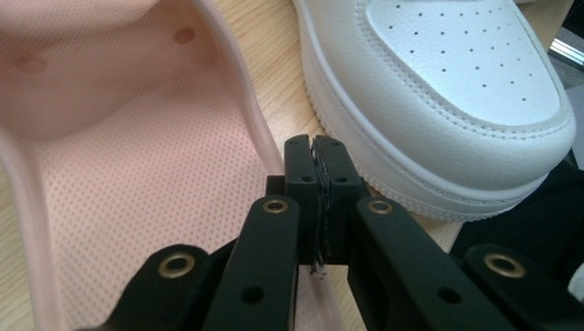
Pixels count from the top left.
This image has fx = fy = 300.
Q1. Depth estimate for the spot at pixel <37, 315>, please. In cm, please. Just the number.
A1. 8.8

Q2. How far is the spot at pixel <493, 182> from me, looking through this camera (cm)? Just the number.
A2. 10.5

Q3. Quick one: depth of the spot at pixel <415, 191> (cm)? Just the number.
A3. 11.7

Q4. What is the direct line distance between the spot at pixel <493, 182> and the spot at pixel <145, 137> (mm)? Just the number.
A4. 144

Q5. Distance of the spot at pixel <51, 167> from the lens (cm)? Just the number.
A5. 11.5

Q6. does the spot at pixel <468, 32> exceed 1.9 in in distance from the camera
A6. yes

